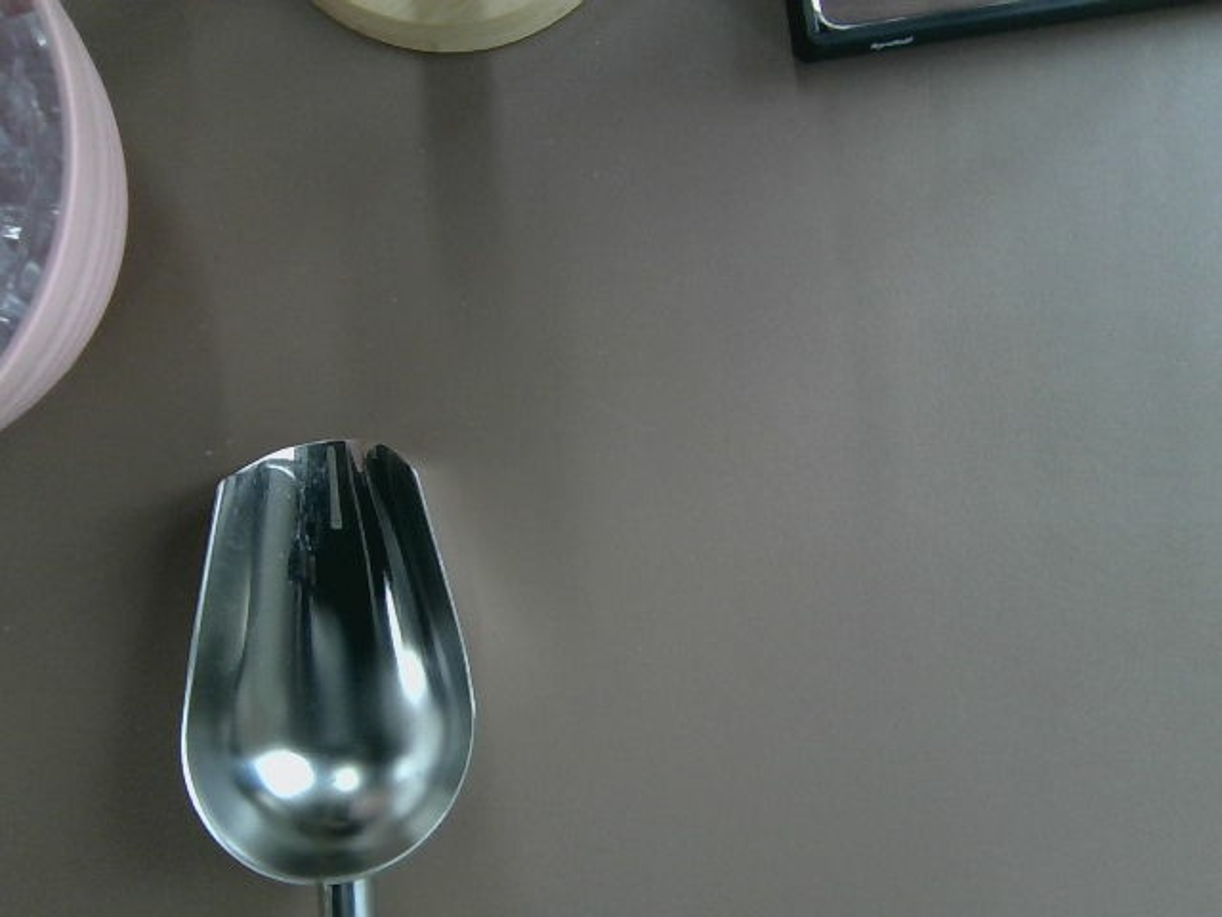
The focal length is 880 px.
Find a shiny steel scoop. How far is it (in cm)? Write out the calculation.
Pixel: (329, 711)
Endpoints: (189, 662), (470, 692)
Size in the image = √((470 - 189)² + (692 - 662)²) = 283 px
True size ≈ 9.7 cm
Distance = focal length × true size / size in the image = 880 × 9.7 / 283 = 30.2 cm
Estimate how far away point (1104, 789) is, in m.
0.349
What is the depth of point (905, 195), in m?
0.340
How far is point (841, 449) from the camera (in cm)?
34.1
